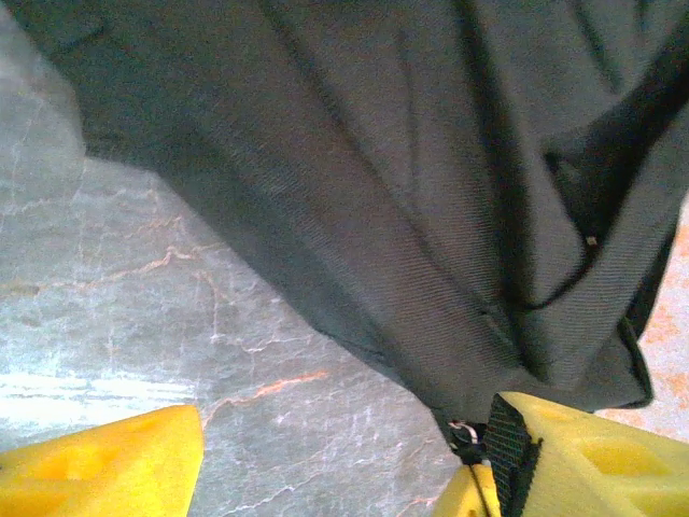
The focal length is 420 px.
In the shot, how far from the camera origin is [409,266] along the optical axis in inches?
5.52

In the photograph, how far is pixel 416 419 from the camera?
0.362 m

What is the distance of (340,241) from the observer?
0.417ft

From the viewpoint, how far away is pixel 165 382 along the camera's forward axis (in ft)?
0.712

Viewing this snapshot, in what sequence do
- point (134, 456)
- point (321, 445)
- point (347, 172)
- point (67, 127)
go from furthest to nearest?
point (321, 445) > point (67, 127) > point (347, 172) > point (134, 456)

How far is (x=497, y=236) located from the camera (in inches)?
6.09

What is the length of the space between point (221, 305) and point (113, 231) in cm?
6.6

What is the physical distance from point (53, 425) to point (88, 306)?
0.189 ft

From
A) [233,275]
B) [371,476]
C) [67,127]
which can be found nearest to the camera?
[67,127]

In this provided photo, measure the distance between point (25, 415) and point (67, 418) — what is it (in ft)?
0.054

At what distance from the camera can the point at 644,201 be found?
0.577 ft

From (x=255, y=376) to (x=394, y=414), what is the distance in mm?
142

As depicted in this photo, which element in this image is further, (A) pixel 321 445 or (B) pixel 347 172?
(A) pixel 321 445

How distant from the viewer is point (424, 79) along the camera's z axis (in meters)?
0.125

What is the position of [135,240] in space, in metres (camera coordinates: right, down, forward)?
(-0.093, -0.009, 0.192)

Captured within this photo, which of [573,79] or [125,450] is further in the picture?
[573,79]

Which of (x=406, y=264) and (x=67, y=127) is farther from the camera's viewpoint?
(x=67, y=127)

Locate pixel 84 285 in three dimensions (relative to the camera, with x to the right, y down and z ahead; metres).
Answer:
(-0.111, 0.012, 0.184)

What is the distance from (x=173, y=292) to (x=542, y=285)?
16.5 centimetres

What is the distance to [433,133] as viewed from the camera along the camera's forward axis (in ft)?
0.430

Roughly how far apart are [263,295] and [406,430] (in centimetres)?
19.8

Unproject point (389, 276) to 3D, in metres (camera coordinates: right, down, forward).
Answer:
(0.016, 0.005, 0.138)

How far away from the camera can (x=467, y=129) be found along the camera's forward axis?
0.137m
